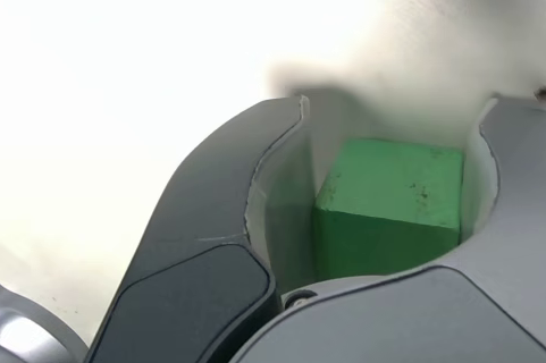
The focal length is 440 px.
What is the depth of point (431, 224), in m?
0.111
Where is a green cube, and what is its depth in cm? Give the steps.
Position in the image: (387, 200)
Opposite edges: (313, 209), (459, 209)
Span in pixels = 459 - 313 = 146 px
Real span ≈ 3.8 cm
Depth = focal length * real span / span in pixels = 440 * 3.8 / 146 = 11.5 cm
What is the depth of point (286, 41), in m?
0.145
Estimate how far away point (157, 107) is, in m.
0.177
